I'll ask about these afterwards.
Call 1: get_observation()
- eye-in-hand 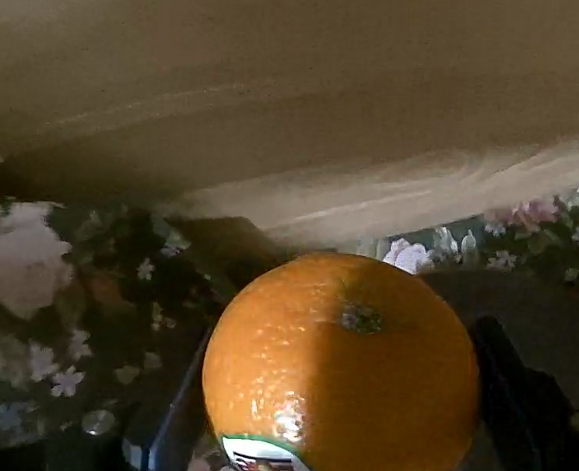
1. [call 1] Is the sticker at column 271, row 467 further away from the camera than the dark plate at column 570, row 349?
No
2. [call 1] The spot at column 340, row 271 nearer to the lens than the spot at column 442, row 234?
Yes
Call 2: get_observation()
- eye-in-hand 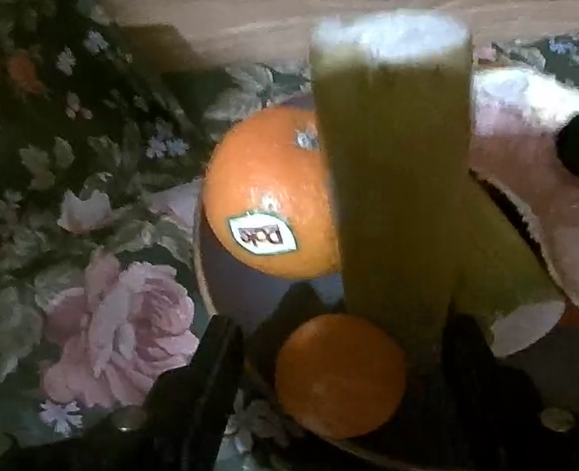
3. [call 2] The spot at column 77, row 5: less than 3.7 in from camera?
No
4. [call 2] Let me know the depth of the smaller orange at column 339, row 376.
That's 4.2 in.
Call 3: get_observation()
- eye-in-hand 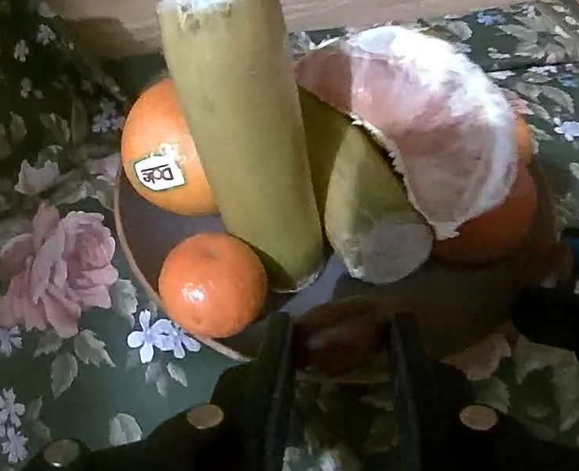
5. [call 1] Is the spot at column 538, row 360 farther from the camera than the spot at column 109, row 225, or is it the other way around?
the spot at column 538, row 360
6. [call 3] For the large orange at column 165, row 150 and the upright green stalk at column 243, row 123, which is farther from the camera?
Looks like the large orange.
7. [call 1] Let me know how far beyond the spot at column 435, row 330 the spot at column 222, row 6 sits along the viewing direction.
It's 3.7 in deeper.
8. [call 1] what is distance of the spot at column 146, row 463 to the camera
Approximately 2.8 in.
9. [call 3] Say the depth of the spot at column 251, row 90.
Approximately 4.3 in.
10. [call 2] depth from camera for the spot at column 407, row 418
Maybe 5.1 in.
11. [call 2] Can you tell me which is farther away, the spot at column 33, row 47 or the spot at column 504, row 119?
The spot at column 33, row 47, I'd say.
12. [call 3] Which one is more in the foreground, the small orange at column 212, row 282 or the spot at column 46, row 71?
Should be the small orange at column 212, row 282.
